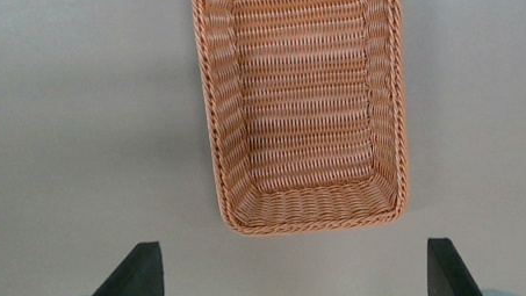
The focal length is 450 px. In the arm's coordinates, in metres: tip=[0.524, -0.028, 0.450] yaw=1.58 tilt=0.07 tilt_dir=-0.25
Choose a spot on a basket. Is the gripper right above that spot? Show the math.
Basket: at (297, 38)
Where the gripper would land: (320, 68)
Offset right in the picture ≈ -0.029 m
Offset up in the picture ≈ 0.038 m
Picture right, in the arm's axes = (cos(yaw), sin(yaw)) = (cos(1.58), sin(1.58)) = (-0.009, 1.000)
Picture up, in the arm's axes = (-sin(yaw), cos(yaw)) = (-1.000, -0.009)
Move = offset right × picture right + offset up × picture up = -0.029 × (-0.009, 1.000) + 0.038 × (-1.000, -0.009) = (-0.038, -0.029) m
Target = tip + move = (0.524, -0.028) + (-0.038, -0.029) = (0.486, -0.057) m
Distance to move = √((-0.038)² + (-0.029)²) = 0.048 m
Lined up (within 0.02 m)? 0.048 ≥ 0.02, so no
